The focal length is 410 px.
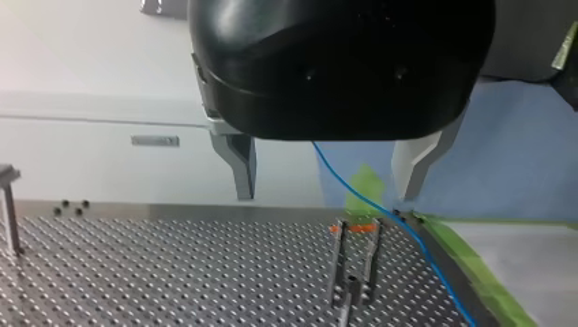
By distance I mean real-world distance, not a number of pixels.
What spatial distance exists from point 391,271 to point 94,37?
3.636 ft

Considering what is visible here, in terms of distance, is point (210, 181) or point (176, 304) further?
point (210, 181)

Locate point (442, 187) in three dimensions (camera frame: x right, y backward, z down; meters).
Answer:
(0.327, -0.913, 0.024)

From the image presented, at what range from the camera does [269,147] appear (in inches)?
43.99

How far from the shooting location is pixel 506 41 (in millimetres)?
1112

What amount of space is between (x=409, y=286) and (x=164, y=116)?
0.813 meters

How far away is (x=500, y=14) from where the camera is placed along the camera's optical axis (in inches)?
43.32

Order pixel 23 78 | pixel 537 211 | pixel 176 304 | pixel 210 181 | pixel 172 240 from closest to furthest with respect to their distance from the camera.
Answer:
pixel 176 304 → pixel 172 240 → pixel 537 211 → pixel 210 181 → pixel 23 78

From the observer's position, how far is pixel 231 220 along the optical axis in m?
0.629

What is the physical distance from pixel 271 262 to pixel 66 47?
1.050 metres

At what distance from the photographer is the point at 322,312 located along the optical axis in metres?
0.435

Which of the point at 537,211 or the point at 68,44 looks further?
the point at 68,44

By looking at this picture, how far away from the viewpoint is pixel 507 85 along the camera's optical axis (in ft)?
3.662

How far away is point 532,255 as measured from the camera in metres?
0.611

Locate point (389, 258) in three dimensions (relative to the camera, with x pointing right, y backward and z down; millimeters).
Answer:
(128, -556, 110)

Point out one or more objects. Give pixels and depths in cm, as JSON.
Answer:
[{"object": "post", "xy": [346, 309], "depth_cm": 28.4}]

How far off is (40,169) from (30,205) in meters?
0.526

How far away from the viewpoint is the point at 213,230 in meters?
0.589
